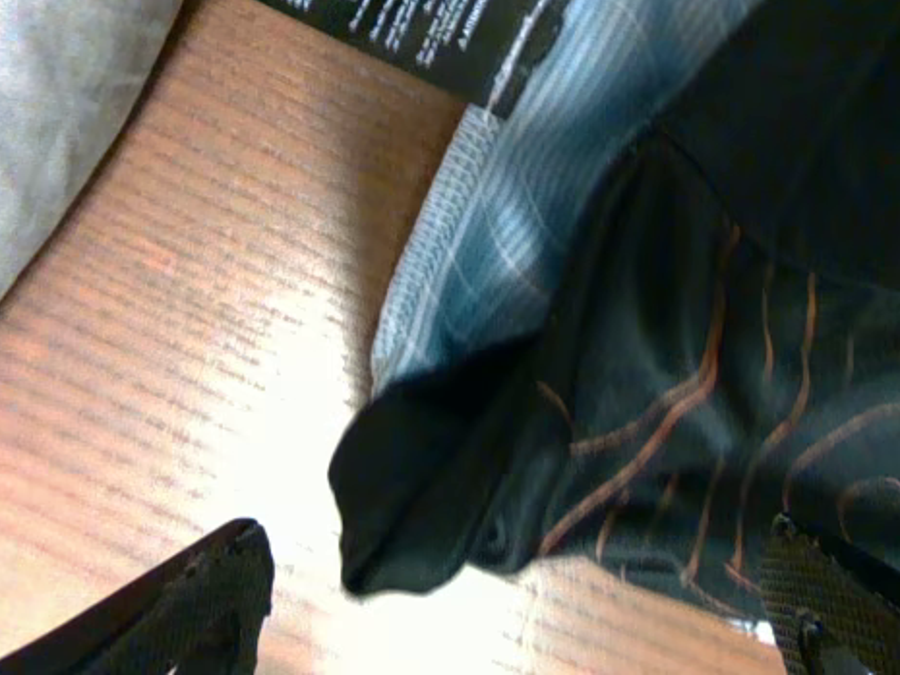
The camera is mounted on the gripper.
Are the gripper and the cloth located at (829, 349) aligned to within 3.9 cm?

No.

How far to go forward till I'm level with the cloth located at (829, 349), in cm? Reply in plain English.

Roughly 4.9 cm ahead of the tips.

